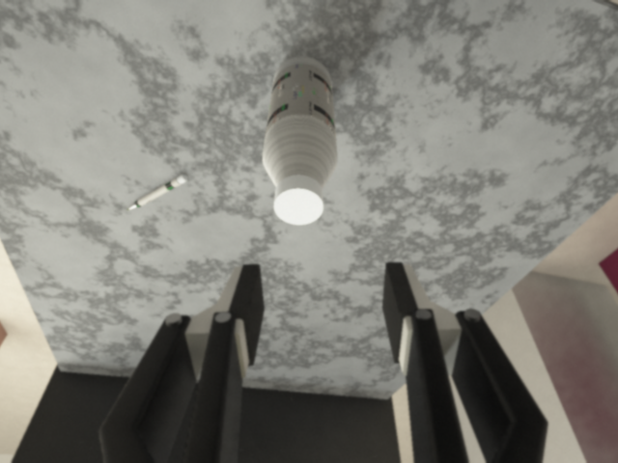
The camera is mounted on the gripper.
**tell me up or down in the wrist image to point at the bottle**
Up

**How far must I translate sideways so my jaws align with the bottle?**
Left: 13 mm

**Do we move right or left to line up with the pen?**
Left

**As viewed from the wrist camera, by how much is point 330,101 above or below the gripper's line?**
Up: 38 mm

**left shift needed to align gripper with point 246,53?**
Yep

